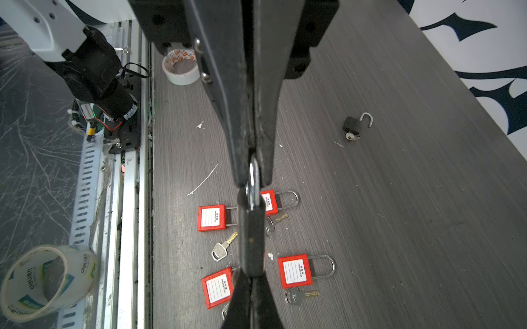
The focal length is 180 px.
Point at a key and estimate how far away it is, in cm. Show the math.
Position in the image: (295, 295)
Opposite edges: (285, 296), (316, 296)
Size in pixels = 316 - 285 = 31 px
Actual size: about 4.7 cm
Distance = focal length * actual size / size in pixels = 180 * 4.7 / 31 = 27.3 cm
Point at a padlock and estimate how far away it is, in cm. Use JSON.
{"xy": [352, 124], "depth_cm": 37.8}
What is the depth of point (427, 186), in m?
0.34
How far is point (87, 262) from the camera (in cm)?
28.5
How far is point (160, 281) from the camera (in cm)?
29.5
